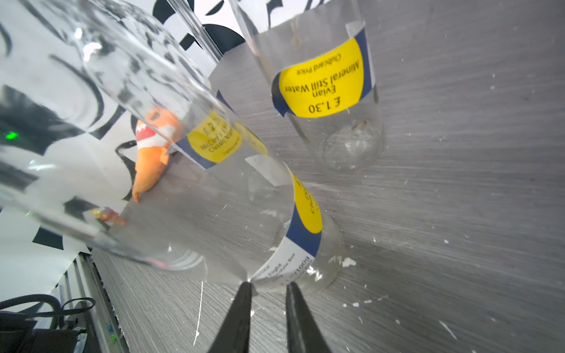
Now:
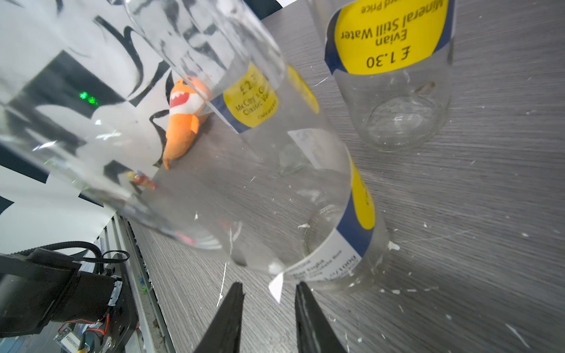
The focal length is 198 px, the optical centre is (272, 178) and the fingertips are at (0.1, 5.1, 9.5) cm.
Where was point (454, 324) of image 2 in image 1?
[402, 327]
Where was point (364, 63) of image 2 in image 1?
[307, 109]
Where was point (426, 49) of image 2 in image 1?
[353, 98]
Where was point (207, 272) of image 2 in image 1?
[183, 309]
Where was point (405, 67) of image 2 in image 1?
[340, 111]
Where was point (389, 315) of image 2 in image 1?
[351, 327]
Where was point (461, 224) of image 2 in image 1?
[401, 236]
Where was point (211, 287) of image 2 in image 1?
[187, 325]
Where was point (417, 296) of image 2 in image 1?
[372, 306]
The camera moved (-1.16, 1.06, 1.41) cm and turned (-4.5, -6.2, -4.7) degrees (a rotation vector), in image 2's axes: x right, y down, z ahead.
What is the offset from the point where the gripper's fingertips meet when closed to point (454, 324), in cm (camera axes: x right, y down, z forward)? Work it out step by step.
Same point in image 1: (402, 327)
Lens distortion: small
With the camera's turn undone = (402, 327) rotated by (4.5, 6.2, 4.7) degrees = (413, 325)
Parallax in x = 413 − 454 = -41 px
Pixels from centre = 413 − 272 = 141 px
Depth = (focal length × move right − pixels from centre × move ahead) / parallax = (198 × (-1.16) − 141 × 1.41) / (-41) = (-229.68 − 198.81) / (-41) = -428.49 / (-41) = 10.5 cm
Right of the camera ≈ 9.7 cm
Down from the camera ≈ 7.2 cm
Offset = (right, down, depth) − fingertips = (9.7, 7.2, 10.5) − (0.1, 5.1, 9.5) = (9.6, 2.1, 1.0) cm
Is that point where the fingertips would close? no
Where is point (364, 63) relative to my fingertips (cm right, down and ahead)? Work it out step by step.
Same point in image 1: (307, 109)
Lens distortion: small
With the camera's turn undone = (307, 109) rotated by (4.5, 6.2, 4.7) degrees = (338, 93)
Parallax in y = 93 − 63 = 30 px
Pixels from centre = 93 − 178 = -85 px
Depth = (focal length × move down − pixels from centre × move ahead) / parallax = (198 × 1.06 − (-85) × 1.41) / 30 = (209.88 − (-119.85)) / 30 = 329.73 / 30 = 11.0 cm
Right of the camera ≈ 5.2 cm
Down from the camera ≈ -6.0 cm
Offset = (right, down, depth) − fingertips = (5.2, -6.0, 11.0) − (0.1, 5.1, 9.5) = (5.1, -11.1, 1.5) cm
Is that point where the fingertips would close? no
